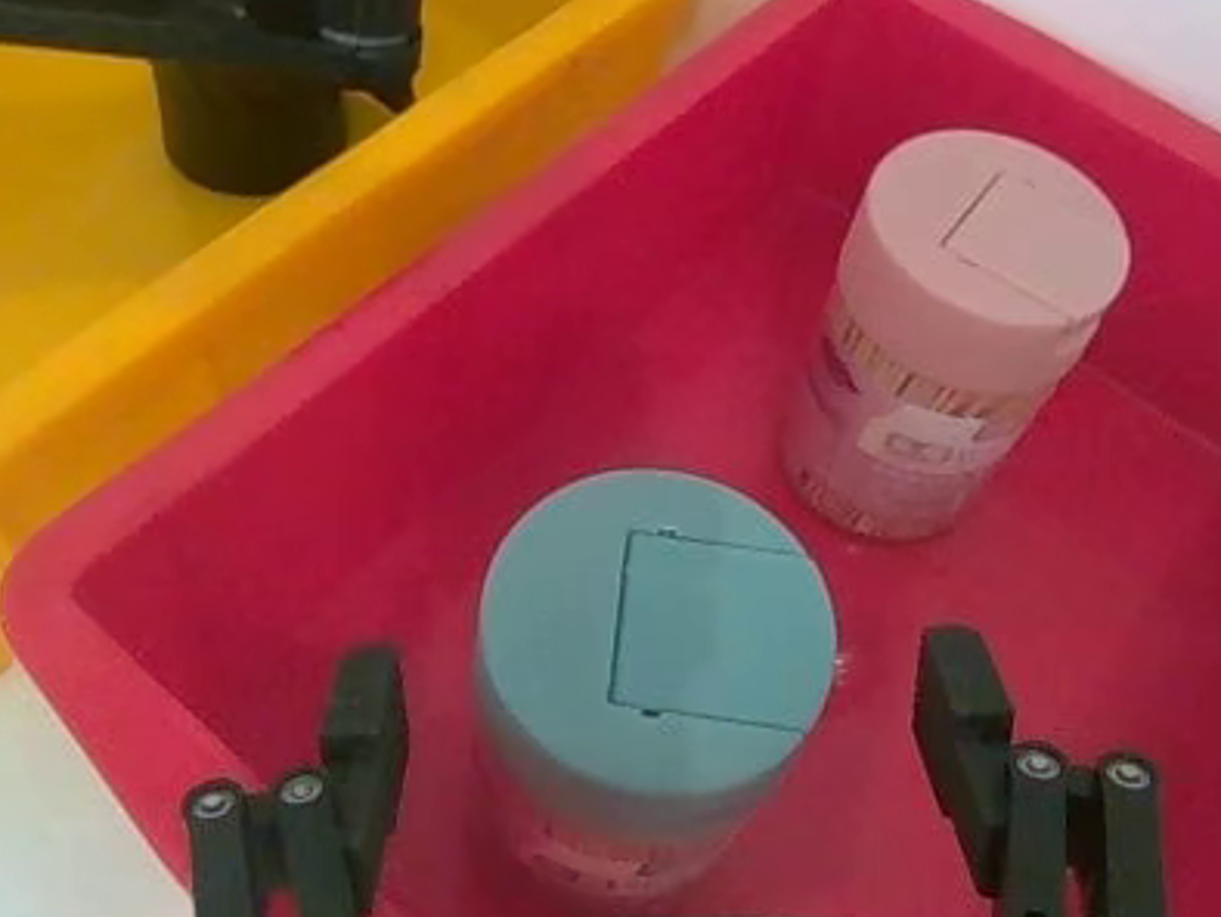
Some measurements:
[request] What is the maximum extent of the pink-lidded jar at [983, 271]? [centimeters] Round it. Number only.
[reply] 9
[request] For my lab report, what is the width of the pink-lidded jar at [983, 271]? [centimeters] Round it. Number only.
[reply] 5
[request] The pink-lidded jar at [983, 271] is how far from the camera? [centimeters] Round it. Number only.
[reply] 22
